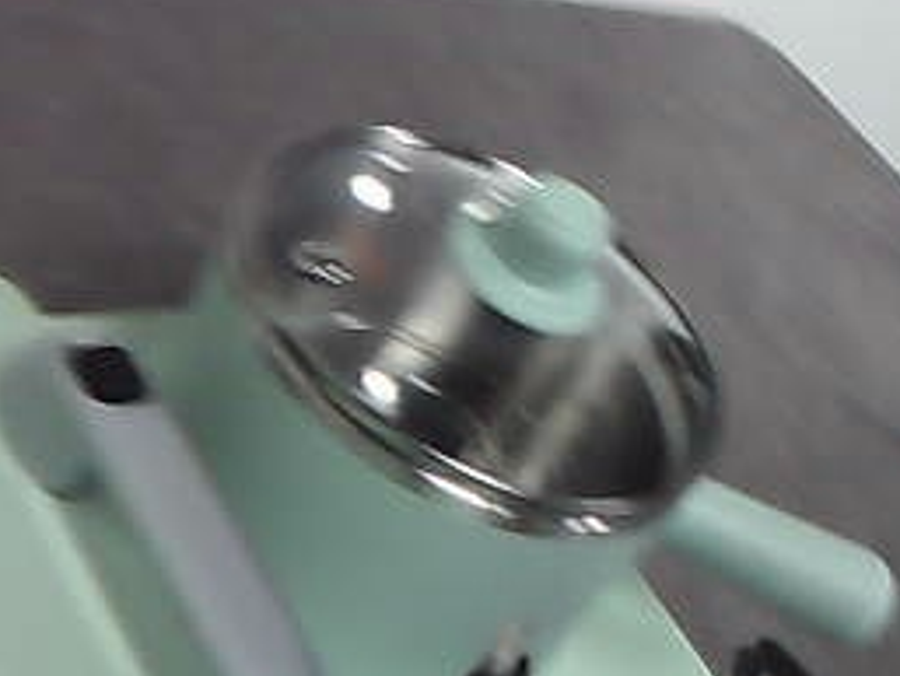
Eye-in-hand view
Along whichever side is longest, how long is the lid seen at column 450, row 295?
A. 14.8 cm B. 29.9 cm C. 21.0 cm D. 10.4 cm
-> A
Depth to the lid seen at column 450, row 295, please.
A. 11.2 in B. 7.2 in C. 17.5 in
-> C
